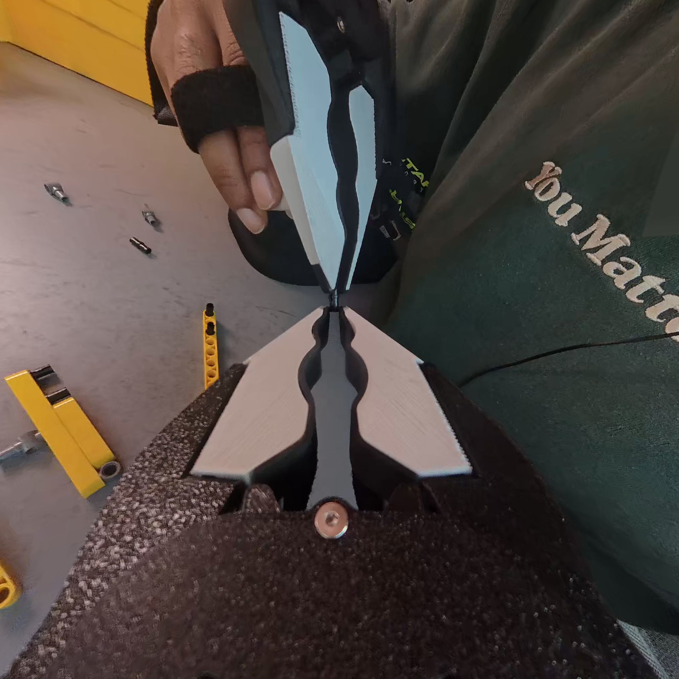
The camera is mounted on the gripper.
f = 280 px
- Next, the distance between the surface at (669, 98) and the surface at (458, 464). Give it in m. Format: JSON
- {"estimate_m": 0.202}
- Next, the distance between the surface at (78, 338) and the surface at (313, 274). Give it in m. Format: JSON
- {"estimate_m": 0.172}
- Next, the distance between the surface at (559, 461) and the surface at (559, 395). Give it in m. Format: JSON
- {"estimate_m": 0.036}
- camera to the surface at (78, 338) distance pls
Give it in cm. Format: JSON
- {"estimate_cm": 16.3}
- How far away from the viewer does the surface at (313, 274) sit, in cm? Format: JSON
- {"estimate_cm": 26.4}
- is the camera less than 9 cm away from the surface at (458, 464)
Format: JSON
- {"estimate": true}
